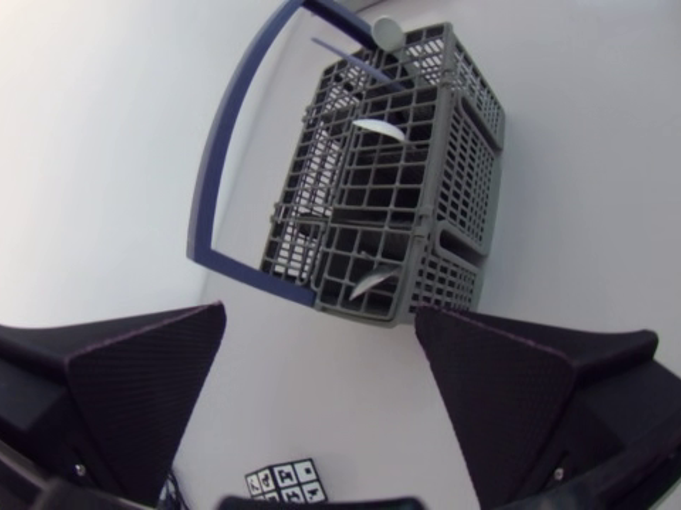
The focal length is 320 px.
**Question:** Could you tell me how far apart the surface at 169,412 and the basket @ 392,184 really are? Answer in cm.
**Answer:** 17 centimetres

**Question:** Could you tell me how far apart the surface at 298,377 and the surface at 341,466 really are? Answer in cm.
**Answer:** 13 centimetres

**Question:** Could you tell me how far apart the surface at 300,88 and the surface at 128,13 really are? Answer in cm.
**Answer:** 44 centimetres

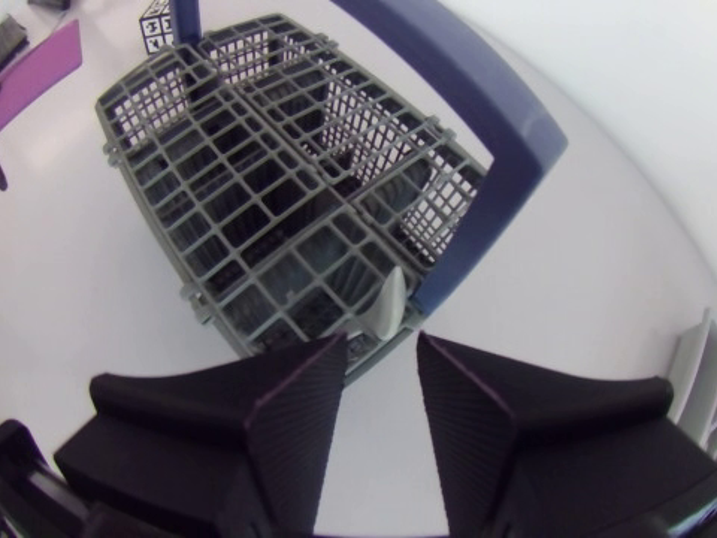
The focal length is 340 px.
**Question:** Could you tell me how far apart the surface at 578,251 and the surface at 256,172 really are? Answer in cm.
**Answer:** 33 centimetres

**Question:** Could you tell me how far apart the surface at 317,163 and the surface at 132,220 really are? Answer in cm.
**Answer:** 21 centimetres

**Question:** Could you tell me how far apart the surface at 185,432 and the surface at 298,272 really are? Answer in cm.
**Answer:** 10 centimetres

